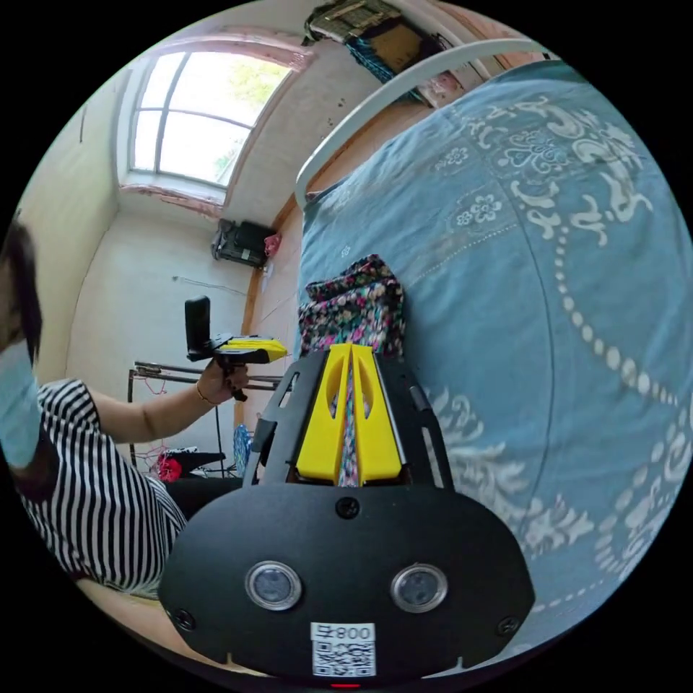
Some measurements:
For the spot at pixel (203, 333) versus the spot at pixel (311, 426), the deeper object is the spot at pixel (203, 333).
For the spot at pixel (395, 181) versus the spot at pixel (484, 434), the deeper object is the spot at pixel (395, 181).
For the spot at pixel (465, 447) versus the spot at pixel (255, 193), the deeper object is the spot at pixel (255, 193).
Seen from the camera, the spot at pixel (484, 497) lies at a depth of 11.8 cm.
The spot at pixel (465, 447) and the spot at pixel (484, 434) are 2.1 cm apart.
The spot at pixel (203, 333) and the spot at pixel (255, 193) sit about 262.4 cm from each other.
